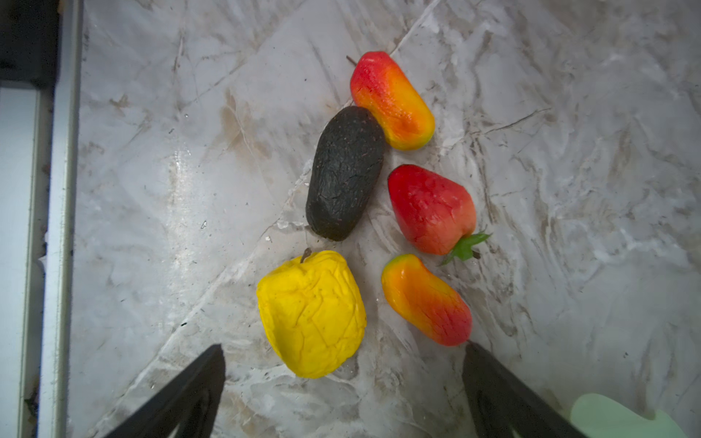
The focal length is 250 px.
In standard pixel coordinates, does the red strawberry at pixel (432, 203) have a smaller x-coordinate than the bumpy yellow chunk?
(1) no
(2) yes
(1) no

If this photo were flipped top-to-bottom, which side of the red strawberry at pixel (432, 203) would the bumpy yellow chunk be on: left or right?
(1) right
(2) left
(2) left

